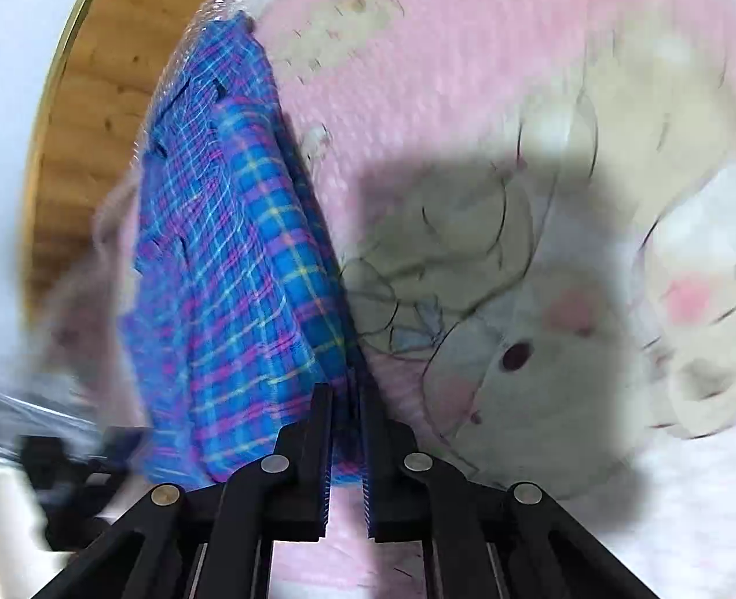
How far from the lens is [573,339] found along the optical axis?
10.0 centimetres

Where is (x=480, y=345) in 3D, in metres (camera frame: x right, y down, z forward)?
(0.040, 0.016, 0.121)

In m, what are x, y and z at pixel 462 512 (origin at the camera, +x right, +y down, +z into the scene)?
(0.020, 0.043, 0.061)

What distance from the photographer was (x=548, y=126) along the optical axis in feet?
0.347

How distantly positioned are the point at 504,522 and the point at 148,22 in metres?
0.618

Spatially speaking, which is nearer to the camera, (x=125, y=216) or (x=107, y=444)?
(x=107, y=444)

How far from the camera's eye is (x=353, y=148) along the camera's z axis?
16.9 centimetres

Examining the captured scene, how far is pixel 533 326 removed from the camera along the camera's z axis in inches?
4.29

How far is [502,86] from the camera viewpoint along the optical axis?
11.8cm

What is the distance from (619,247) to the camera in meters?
0.091

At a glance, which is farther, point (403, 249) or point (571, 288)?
point (403, 249)

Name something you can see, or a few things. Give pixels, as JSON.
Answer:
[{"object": "shirt", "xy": [244, 256]}]

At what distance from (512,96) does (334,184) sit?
0.098 metres

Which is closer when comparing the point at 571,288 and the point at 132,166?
the point at 571,288

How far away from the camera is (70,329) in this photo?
0.537 meters

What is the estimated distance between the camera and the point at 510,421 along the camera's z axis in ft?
0.360

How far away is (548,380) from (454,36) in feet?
0.506
